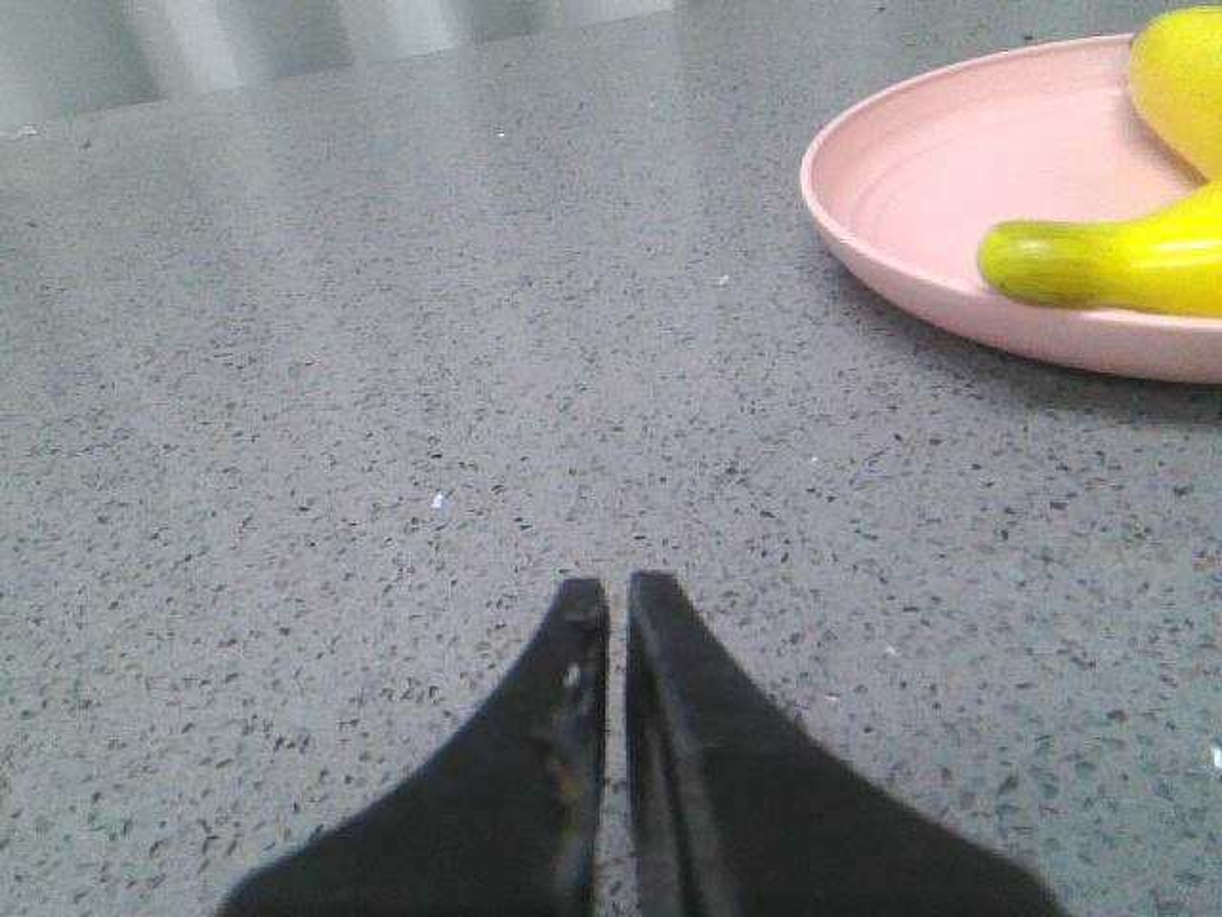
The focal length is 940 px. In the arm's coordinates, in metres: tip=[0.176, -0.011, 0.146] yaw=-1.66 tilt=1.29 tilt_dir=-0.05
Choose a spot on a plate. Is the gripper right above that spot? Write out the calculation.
Plate: at (900, 209)
Spot straight below the gripper: (635, 869)
Offset right in the picture: about 0.090 m
Offset up in the picture: about 0.211 m
Picture right, in the arm's axes = (cos(yaw), sin(yaw)) = (cos(-1.66), sin(-1.66)) = (-0.089, -0.996)
Picture up, in the arm's axes = (-sin(yaw), cos(yaw)) = (0.996, -0.089)
Move = offset right * picture right + offset up * picture up = 0.090 * (-0.089, -0.996) + 0.211 * (0.996, -0.089) = (0.202, -0.108) m
Goal = tip + move = (0.176, -0.011) + (0.202, -0.108) = (0.378, -0.119) m
Distance to move = sqrt(0.202^2 + (-0.108)^2) = 0.229 m
Lined up (within 0.02 m)? 0.229 >= 0.02, so no
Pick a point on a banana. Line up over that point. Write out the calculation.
Banana: at (1108, 260)
Spot straight below the gripper: (635, 869)
Offset right in the picture: about 0.098 m
Offset up in the picture: about 0.095 m
Picture right, in the arm's axes = (cos(yaw), sin(yaw)) = (cos(-1.66), sin(-1.66)) = (-0.089, -0.996)
Picture up, in the arm's axes = (-sin(yaw), cos(yaw)) = (0.996, -0.089)
Move = offset right * picture right + offset up * picture up = 0.098 * (-0.089, -0.996) + 0.095 * (0.996, -0.089) = (0.086, -0.106) m
Goal = tip + move = (0.176, -0.011) + (0.086, -0.106) = (0.262, -0.117) m
Distance to move = sqrt(0.086^2 + (-0.106)^2) = 0.136 m
Lined up already (within 0.02 m)? 0.136 >= 0.02, so no
